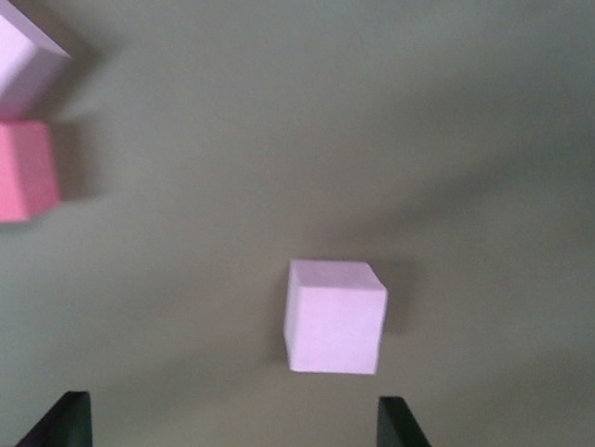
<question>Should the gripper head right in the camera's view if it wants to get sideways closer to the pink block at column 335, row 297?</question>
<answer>yes</answer>
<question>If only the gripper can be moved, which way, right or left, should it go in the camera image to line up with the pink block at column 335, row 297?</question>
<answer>right</answer>
